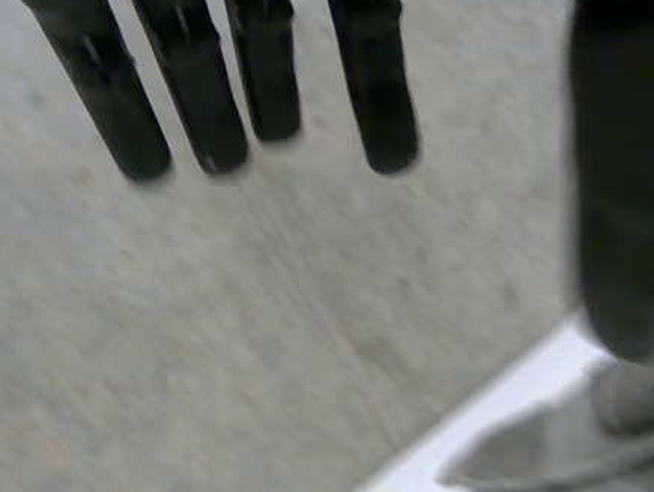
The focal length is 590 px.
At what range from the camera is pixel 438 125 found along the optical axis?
703 mm

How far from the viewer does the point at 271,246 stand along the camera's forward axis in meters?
0.610

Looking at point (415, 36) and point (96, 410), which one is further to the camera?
point (415, 36)

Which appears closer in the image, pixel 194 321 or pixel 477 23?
pixel 194 321

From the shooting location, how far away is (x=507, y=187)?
2.355 feet

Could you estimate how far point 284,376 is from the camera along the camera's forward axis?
1.929 ft

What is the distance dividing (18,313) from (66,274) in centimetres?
5.1

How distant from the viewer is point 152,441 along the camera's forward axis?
1.770ft

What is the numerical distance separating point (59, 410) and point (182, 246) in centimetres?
18.1

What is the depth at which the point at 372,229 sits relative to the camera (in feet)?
2.127

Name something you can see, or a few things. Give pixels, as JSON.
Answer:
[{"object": "towel", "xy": [555, 447]}]

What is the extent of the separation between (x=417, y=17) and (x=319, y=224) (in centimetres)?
29.8

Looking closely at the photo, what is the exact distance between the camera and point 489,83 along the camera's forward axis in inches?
29.12

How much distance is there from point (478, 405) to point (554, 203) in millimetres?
282

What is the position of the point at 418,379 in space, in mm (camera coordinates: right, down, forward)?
(100, 145, 632)

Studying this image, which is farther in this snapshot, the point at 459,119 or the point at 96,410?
the point at 459,119

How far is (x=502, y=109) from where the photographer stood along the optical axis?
2.422ft

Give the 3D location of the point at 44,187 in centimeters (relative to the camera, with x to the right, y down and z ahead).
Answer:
(-25.8, -5.3, 55.4)
